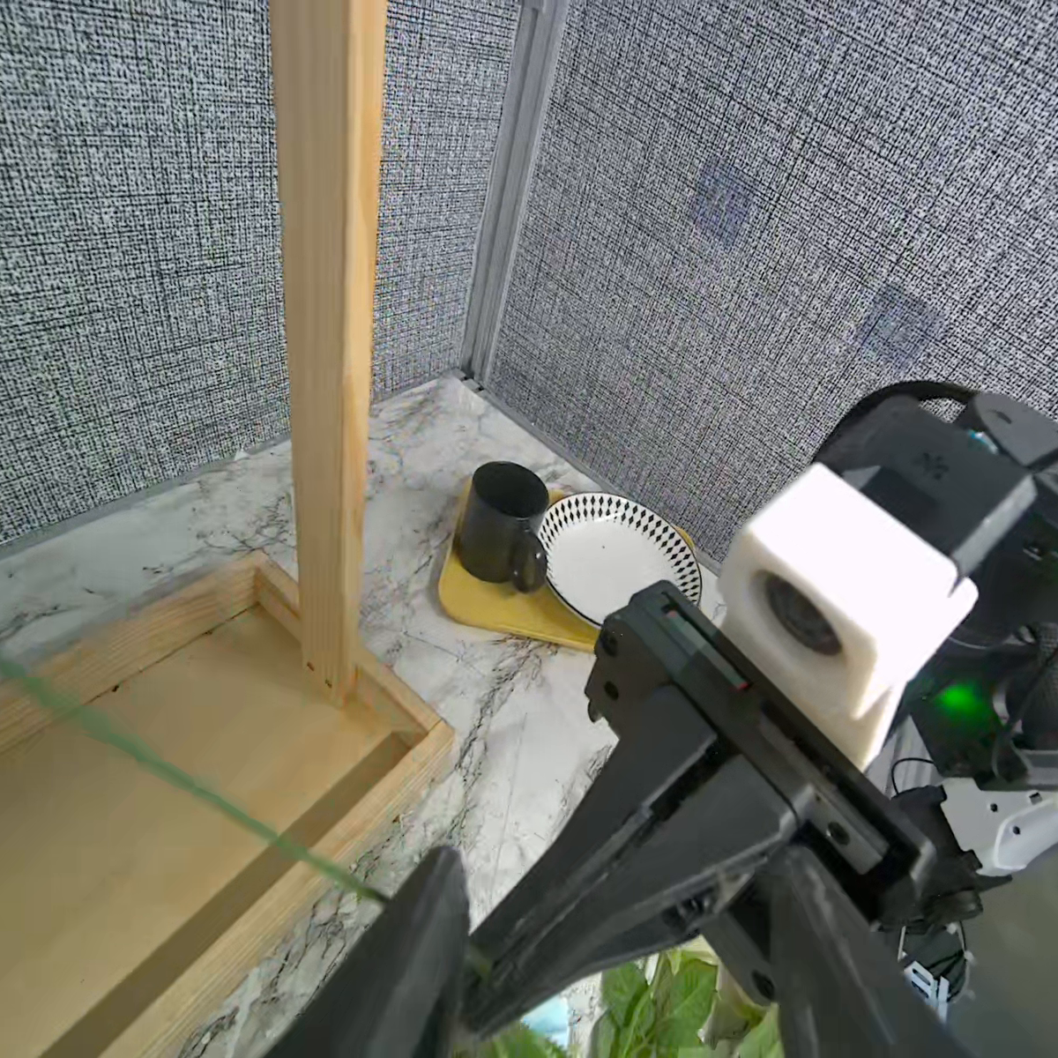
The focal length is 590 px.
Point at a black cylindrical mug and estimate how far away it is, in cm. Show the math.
Position in the image: (502, 553)
Edge pixels: (459, 524), (534, 528)
Size in the image = √((534 - 459)² + (528 - 524)²) = 75 px
Physical size ≈ 7.8 cm
Depth = focal length · physical size / size in the image = 590 · 7.8 / 75 = 61.4 cm
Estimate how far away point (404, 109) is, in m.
0.601
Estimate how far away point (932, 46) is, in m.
0.512
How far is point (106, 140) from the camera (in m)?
0.434
